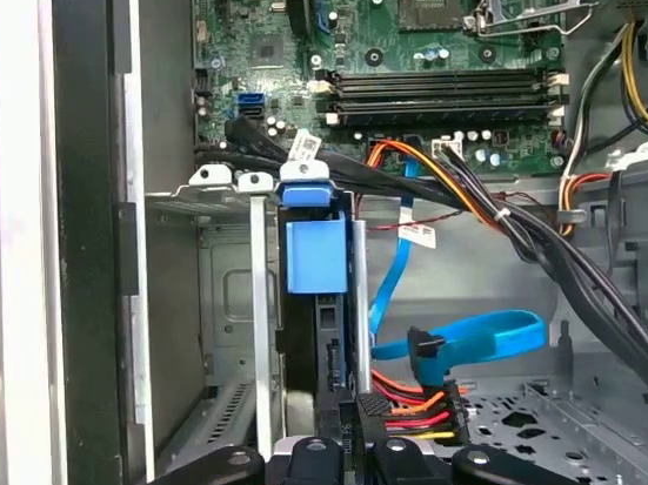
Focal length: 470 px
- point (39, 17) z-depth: 32.8 cm.
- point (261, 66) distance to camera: 30.6 cm.
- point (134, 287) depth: 15.9 cm.
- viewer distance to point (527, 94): 30.1 cm.
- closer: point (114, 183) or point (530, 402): Point (114, 183).
